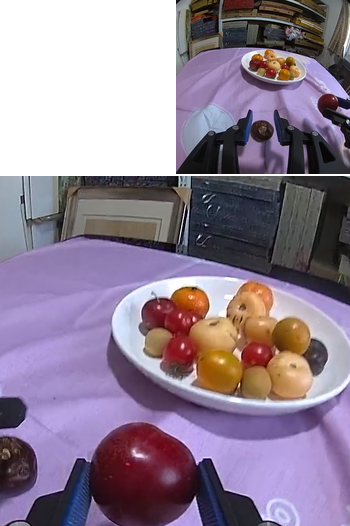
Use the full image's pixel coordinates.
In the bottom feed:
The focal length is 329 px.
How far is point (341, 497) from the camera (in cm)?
19.8
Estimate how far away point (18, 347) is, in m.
0.340
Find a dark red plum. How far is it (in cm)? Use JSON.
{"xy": [144, 476], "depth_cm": 11.2}
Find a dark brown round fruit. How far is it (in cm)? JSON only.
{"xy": [8, 465], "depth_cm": 20.4}
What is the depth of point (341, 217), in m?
1.049
